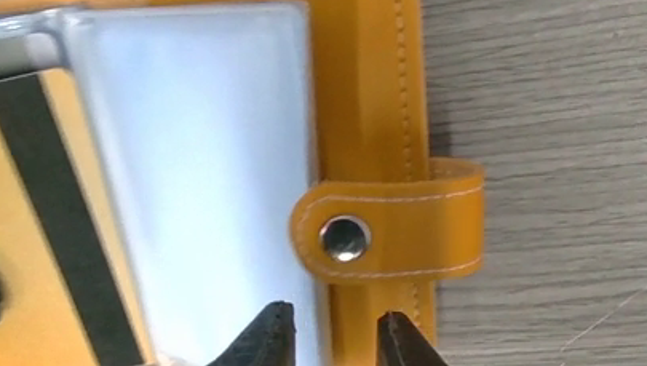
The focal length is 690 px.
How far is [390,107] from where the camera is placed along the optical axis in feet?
0.505

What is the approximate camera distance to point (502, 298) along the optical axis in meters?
0.175

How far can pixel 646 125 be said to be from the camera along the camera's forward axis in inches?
6.03

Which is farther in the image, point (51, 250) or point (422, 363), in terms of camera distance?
point (51, 250)

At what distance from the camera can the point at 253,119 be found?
153 mm

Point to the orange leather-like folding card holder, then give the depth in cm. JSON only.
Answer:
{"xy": [369, 55], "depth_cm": 15.2}

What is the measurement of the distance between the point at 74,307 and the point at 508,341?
115 mm

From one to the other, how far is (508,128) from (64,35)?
10.2 centimetres

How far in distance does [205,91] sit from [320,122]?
0.026m

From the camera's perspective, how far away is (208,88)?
0.504ft

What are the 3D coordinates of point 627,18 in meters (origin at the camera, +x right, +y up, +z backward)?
(0.064, 0.034, -0.146)

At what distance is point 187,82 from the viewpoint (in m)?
0.154

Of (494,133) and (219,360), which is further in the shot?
(494,133)

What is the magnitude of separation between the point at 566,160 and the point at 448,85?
1.29 inches

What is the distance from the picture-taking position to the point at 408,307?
16.7cm

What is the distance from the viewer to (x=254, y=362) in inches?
4.20

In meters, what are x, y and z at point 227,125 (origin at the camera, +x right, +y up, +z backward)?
(-0.021, 0.012, -0.156)

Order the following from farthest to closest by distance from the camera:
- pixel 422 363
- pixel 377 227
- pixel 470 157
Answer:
pixel 470 157 > pixel 377 227 > pixel 422 363
